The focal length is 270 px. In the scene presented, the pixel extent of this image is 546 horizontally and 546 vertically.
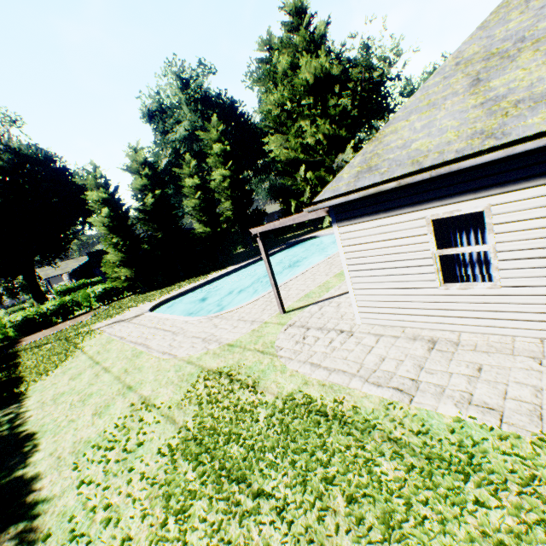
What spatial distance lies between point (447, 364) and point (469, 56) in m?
6.30

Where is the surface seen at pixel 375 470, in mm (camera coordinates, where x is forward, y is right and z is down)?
(3420, 1288, 2474)

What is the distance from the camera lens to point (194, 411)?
19.1ft

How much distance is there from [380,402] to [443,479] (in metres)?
1.43

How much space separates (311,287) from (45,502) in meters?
9.77

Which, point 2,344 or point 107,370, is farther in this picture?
point 2,344

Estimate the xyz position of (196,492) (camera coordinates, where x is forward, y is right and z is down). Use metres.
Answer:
(3.91, -1.09, 3.14)

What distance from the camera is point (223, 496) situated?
12.1ft

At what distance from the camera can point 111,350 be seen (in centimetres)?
1172

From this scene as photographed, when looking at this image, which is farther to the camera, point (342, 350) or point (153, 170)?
point (153, 170)

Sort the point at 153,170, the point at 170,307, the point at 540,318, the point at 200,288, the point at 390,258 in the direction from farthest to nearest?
the point at 153,170 → the point at 200,288 → the point at 170,307 → the point at 390,258 → the point at 540,318

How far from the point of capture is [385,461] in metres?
3.57

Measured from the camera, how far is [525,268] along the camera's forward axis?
4680 mm

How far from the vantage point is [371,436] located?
3992 mm

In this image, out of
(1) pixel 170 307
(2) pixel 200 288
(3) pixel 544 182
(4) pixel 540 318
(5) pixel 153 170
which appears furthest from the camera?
(5) pixel 153 170

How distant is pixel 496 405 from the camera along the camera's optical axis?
3.87 metres

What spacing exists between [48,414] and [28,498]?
354 cm

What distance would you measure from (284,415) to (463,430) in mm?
2675

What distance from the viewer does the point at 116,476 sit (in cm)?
470

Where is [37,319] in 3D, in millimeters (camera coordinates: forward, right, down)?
(22812, -19640, 3885)

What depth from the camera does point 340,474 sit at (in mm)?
3551

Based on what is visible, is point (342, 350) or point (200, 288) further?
point (200, 288)

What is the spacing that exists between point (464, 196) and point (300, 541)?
18.5ft
